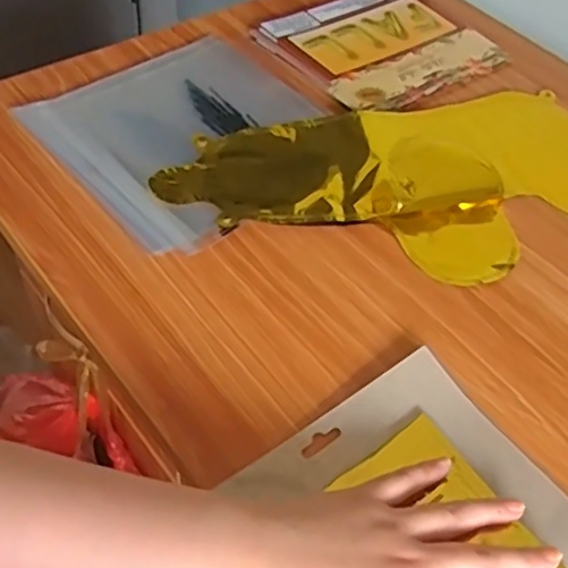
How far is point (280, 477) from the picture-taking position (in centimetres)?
38.9

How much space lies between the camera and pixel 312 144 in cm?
57.0

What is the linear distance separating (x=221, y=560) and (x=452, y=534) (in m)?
0.12

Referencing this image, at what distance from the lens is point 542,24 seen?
95.3 centimetres

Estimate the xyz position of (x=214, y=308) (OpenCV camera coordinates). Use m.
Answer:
(-0.047, 0.017, 0.465)

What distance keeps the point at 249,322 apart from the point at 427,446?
0.14 meters

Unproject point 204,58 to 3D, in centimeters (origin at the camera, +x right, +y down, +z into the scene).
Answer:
(-7.3, -20.6, 63.1)

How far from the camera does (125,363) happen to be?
1.427ft

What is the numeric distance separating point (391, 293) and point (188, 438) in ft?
0.57

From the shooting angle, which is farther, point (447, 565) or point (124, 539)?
point (447, 565)

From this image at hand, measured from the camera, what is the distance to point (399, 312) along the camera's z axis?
472mm

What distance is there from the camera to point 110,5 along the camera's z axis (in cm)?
156.4

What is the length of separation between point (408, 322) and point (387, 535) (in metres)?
0.17

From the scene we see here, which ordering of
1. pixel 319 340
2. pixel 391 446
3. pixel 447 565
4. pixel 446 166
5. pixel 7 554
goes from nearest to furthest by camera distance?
pixel 7 554, pixel 447 565, pixel 391 446, pixel 319 340, pixel 446 166

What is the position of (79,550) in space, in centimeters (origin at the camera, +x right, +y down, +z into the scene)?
(-9.0, 11.7, 30.2)

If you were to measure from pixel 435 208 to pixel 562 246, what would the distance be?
0.10 meters

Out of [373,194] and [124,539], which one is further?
[373,194]

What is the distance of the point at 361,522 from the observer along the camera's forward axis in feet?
1.11

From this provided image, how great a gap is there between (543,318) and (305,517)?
9.57 inches

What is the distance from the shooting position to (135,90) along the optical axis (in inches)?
23.36

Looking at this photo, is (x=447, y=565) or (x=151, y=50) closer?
(x=447, y=565)

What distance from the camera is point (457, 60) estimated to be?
0.66 metres

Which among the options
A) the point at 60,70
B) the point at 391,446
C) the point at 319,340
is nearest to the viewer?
the point at 391,446
